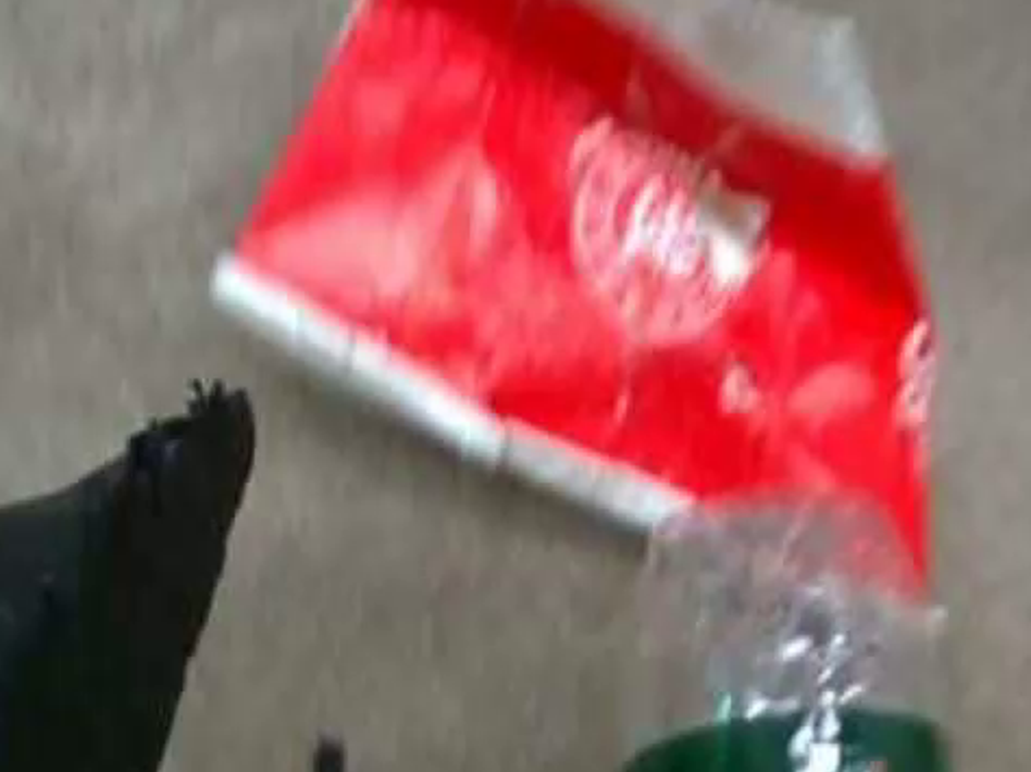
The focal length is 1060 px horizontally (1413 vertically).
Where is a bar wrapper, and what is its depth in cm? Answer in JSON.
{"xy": [575, 216], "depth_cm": 25.1}
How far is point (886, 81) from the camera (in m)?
0.35
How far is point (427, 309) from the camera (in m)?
0.24
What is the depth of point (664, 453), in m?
0.25
